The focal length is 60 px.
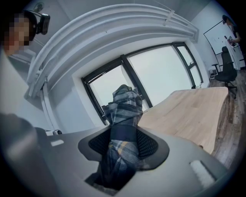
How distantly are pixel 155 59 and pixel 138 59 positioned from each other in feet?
1.32

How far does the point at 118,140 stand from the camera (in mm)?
74

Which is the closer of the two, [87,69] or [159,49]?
[87,69]

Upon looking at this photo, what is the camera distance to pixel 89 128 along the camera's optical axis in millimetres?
744

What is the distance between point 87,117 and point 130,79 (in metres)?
0.97

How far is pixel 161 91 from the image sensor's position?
107.0 cm

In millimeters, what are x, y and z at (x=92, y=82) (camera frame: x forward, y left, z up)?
(1054, 596, 323)

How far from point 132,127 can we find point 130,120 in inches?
0.47

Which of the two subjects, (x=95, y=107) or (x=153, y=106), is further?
(x=95, y=107)

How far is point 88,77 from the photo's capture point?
3.315ft

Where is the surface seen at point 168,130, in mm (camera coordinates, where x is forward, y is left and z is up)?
(308, -305, -215)

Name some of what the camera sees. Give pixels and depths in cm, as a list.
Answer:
- umbrella (123, 107): 8.8 cm

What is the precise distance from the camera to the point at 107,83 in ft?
3.56

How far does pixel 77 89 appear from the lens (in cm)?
75.3

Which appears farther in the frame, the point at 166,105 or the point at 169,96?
the point at 169,96

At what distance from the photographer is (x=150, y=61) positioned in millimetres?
1050

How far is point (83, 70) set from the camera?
830 millimetres

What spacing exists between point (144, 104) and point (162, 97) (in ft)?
1.44
